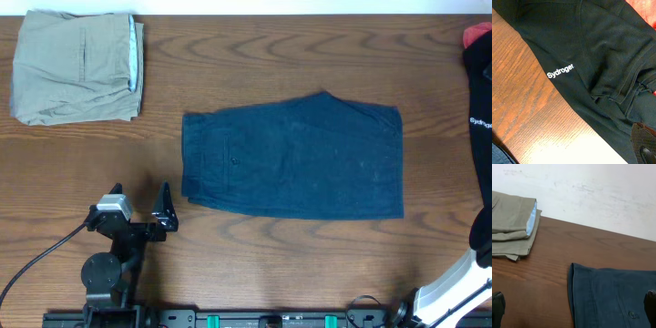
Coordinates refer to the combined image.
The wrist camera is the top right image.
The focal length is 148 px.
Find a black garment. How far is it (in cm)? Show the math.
Position in the image: (608, 68)
Edges: (569, 104), (648, 24)
Apparent size = √((648 − 569)² + (104 − 24)²) = 112 px
True size ≈ 22.4 cm
Depth = focal length × true size / apparent size = 148 × 22.4 / 112 = 29.6 cm
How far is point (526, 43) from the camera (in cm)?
31.2
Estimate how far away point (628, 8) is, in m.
0.286
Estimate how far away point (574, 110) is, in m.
0.310
